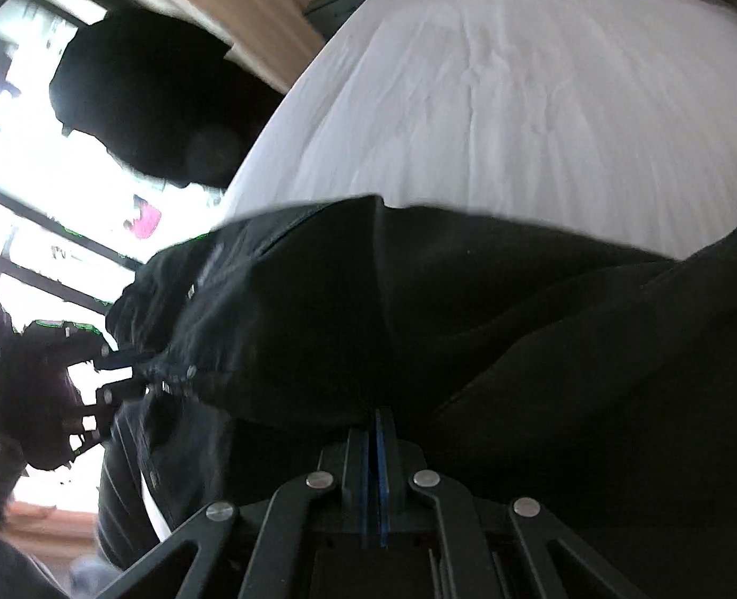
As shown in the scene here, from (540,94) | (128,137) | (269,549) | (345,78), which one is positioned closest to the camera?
(269,549)

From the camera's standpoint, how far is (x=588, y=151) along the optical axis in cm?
16.9

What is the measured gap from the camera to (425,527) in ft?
0.21

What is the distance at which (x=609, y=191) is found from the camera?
0.16 meters

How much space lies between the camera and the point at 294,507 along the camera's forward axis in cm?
6.8

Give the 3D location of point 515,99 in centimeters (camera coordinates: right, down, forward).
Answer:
(11.8, -16.6, 21.2)

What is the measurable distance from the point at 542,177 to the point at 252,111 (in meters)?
1.02

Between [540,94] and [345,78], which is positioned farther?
[345,78]

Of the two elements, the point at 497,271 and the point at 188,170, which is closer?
the point at 497,271

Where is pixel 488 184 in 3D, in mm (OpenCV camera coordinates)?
(77, -76, 195)

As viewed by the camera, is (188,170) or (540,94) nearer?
(540,94)

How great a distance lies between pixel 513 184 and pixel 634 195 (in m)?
0.08

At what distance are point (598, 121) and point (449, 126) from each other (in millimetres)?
120

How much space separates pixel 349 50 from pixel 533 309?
475mm

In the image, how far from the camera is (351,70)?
0.36 m

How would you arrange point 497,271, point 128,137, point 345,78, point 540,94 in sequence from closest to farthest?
point 497,271, point 540,94, point 345,78, point 128,137

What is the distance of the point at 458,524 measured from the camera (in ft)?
0.20

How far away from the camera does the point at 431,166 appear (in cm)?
22.4

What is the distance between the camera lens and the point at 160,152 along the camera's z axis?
761 mm

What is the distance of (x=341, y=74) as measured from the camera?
36.5 centimetres

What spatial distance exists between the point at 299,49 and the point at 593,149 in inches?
57.97

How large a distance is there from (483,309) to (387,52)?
0.38 metres

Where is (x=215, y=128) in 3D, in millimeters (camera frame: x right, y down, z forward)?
(-459, -531, 831)
